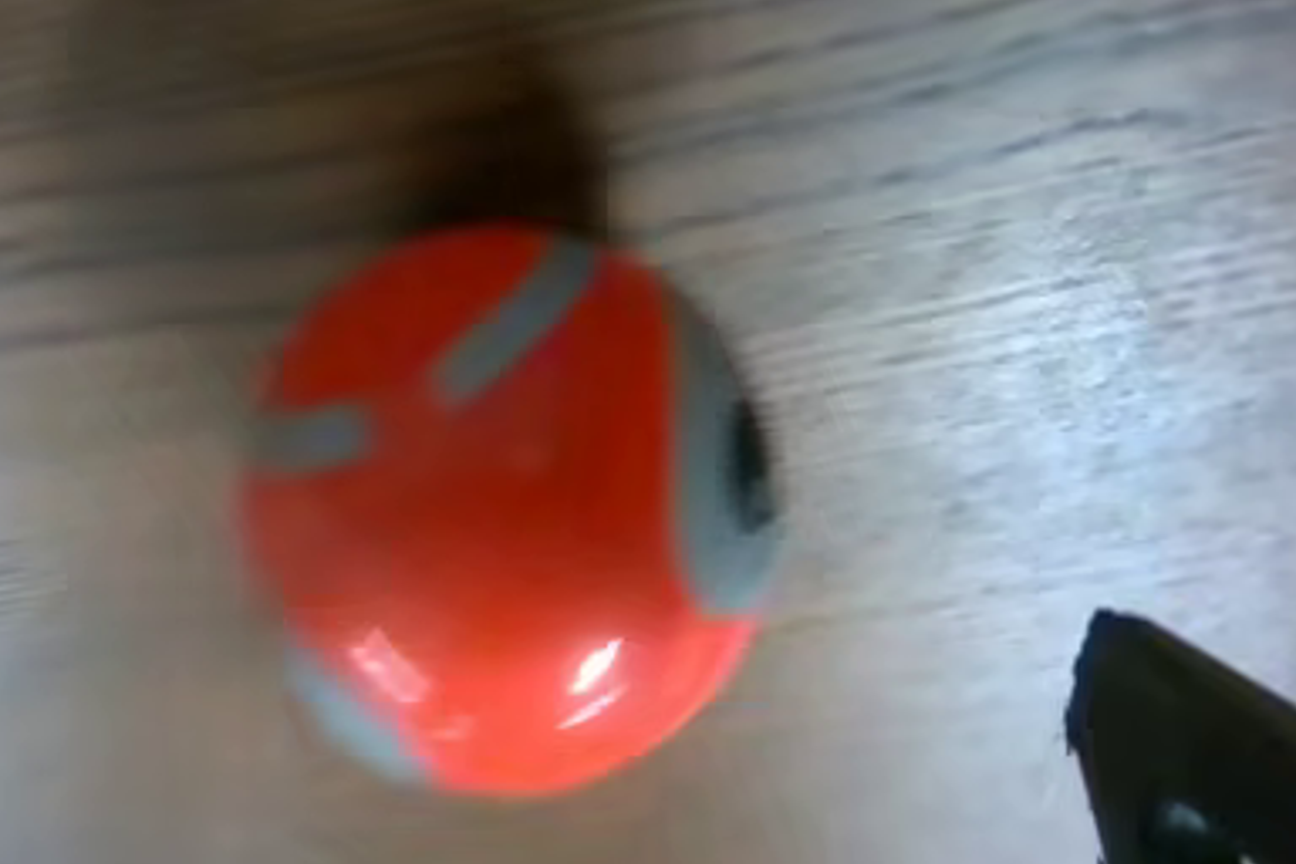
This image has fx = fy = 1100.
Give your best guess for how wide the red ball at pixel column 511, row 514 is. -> 4.7 centimeters
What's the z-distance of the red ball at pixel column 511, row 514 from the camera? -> 9.2 centimeters
